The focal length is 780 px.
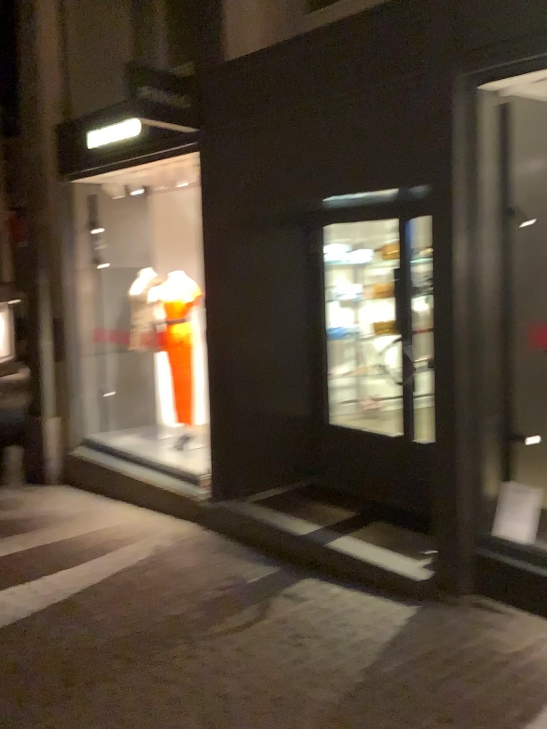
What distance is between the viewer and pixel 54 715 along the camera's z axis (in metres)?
3.47

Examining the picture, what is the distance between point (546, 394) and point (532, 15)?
2021 mm

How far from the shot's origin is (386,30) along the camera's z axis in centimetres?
444

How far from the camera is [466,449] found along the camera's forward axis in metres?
4.23

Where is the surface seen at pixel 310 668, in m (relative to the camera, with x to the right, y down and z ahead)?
(0.17, 1.39, 3.67)

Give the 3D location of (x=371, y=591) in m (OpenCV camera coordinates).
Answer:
(0.56, 1.28, 4.46)

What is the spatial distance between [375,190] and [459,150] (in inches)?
29.4

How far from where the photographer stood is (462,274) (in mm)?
4110

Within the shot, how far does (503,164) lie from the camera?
4.14m

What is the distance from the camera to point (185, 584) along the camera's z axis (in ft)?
15.8

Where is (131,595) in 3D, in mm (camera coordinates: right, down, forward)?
(-841, 1363, 4721)

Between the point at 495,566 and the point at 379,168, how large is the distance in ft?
7.81

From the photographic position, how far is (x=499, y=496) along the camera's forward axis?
430cm

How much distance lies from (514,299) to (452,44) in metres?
1.44

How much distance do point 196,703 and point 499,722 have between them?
1263 millimetres

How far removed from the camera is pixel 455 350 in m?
4.17

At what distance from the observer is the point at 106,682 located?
3.72 metres
